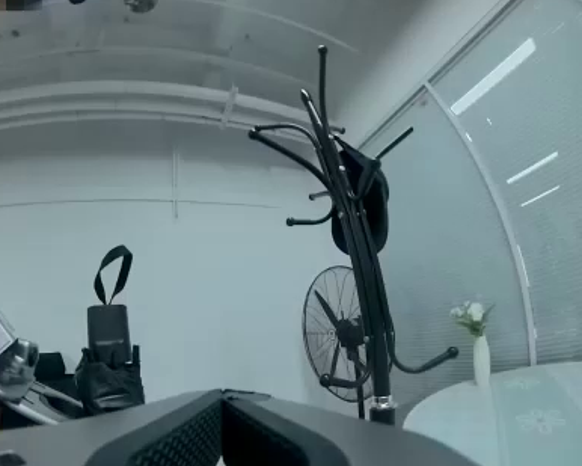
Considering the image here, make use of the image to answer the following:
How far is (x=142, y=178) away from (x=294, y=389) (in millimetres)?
2115

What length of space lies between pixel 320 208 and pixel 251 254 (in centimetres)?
88.6

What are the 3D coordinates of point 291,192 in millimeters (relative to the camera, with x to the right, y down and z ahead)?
(13, -405, 2343)

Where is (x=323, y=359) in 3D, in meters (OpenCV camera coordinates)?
(0.261, 0.849, 1.451)

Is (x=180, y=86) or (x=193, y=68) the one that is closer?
(x=180, y=86)

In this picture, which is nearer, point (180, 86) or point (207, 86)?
point (180, 86)

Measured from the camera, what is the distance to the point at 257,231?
1.94 meters

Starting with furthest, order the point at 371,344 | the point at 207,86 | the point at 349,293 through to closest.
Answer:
the point at 207,86
the point at 349,293
the point at 371,344

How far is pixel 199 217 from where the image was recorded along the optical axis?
172.3 centimetres

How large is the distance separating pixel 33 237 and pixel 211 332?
1533mm

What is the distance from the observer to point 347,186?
0.51 metres

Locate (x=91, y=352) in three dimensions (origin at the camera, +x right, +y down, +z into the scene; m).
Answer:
(-0.160, 0.095, 0.121)

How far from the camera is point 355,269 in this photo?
18.07 inches

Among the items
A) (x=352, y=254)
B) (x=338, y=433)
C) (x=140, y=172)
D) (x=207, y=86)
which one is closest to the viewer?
(x=338, y=433)

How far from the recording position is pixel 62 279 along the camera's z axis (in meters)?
1.00

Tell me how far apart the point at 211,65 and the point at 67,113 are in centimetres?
132.3

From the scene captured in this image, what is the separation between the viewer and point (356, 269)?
458mm

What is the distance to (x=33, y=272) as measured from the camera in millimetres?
898

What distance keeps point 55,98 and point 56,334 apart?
5.838 feet

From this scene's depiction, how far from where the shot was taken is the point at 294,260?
6.617 feet

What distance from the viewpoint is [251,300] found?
1654 mm

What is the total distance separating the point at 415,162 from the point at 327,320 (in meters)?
1.22

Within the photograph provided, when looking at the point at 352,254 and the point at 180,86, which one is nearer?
the point at 352,254
